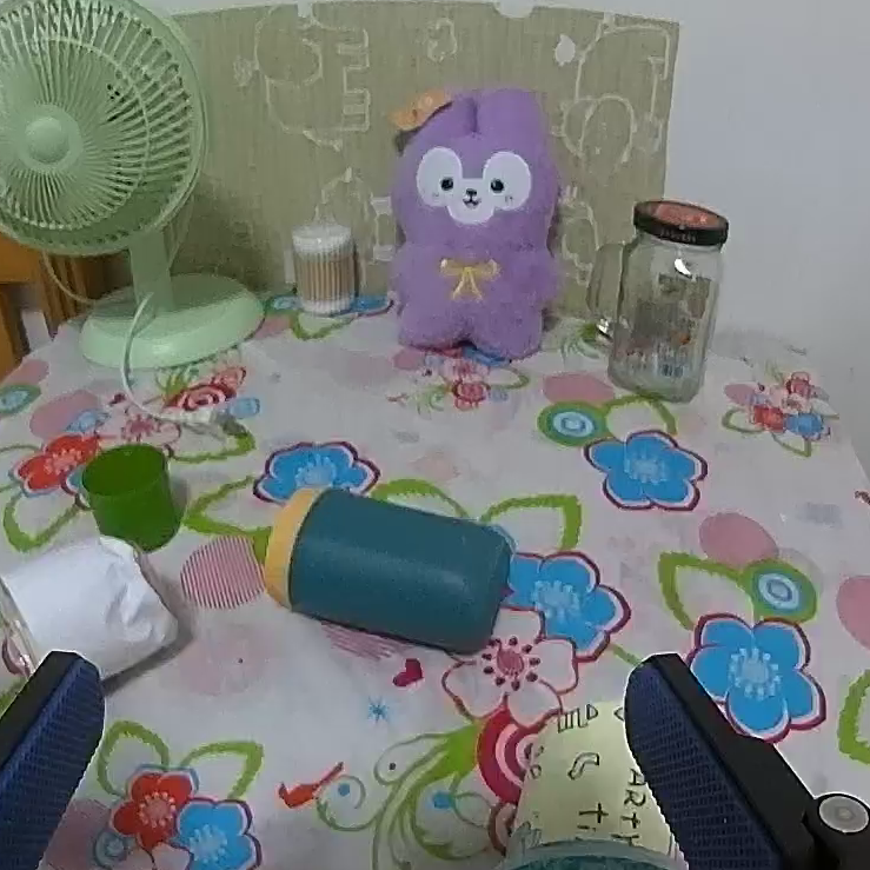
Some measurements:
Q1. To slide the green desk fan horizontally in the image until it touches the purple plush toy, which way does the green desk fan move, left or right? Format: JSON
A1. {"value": "right"}

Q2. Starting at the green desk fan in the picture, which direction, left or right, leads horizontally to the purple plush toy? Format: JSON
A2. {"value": "right"}

